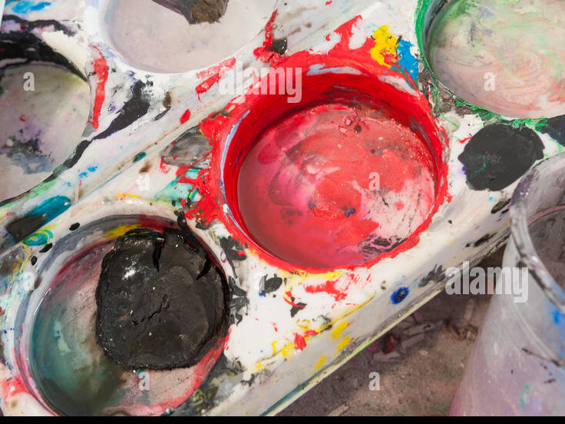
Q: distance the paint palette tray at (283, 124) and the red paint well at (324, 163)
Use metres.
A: 0.020 m.
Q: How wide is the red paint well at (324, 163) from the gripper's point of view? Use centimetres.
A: 6.3 cm.
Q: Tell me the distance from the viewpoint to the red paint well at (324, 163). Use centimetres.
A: 35.6 cm.
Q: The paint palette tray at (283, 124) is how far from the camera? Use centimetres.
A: 36.8 cm.
